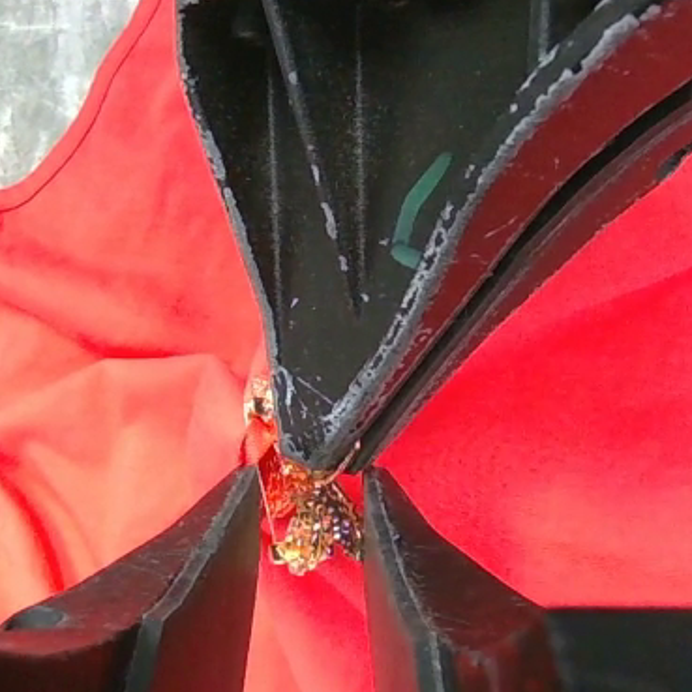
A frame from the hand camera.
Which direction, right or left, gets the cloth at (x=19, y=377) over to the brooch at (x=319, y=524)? right
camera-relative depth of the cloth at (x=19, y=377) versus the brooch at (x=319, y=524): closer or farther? farther
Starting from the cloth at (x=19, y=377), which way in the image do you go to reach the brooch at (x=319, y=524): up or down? down
